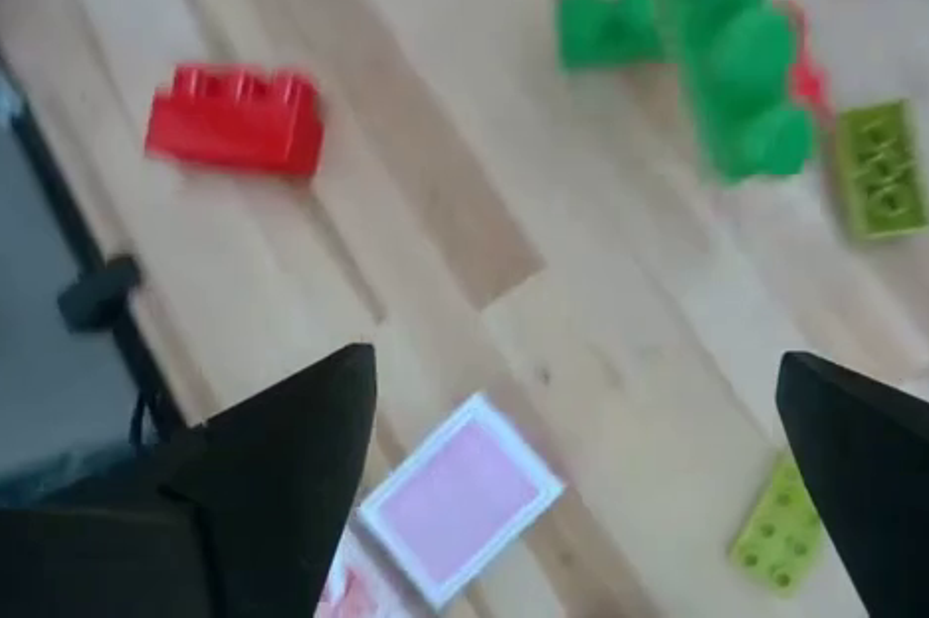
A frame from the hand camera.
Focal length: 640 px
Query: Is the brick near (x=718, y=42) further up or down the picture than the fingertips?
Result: Up
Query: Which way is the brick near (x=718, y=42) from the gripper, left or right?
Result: Right
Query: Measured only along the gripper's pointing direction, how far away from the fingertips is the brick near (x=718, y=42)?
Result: About 11.4 cm
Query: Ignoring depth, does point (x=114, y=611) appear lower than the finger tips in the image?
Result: Yes
